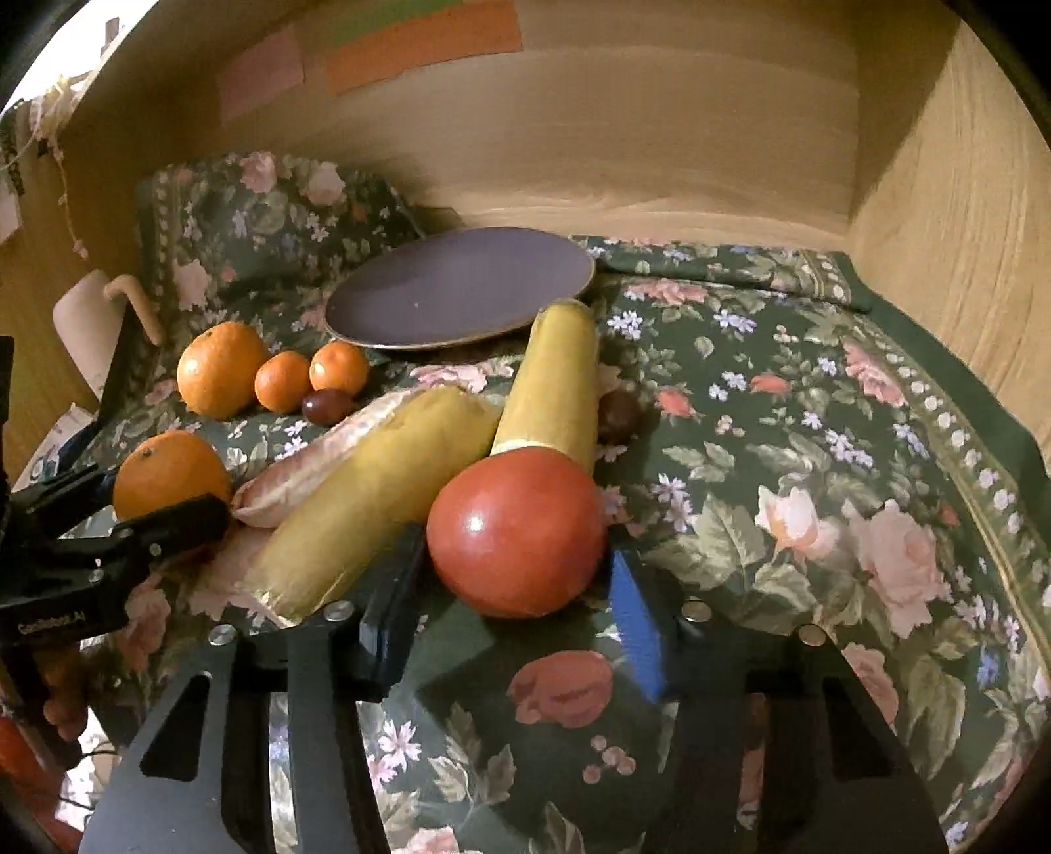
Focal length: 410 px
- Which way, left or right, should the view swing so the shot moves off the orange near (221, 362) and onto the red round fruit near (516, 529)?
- Right.
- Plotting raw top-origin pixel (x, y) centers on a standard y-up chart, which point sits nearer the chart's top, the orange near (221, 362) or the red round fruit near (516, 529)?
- The red round fruit.
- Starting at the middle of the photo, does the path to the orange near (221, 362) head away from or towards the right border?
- Away from.
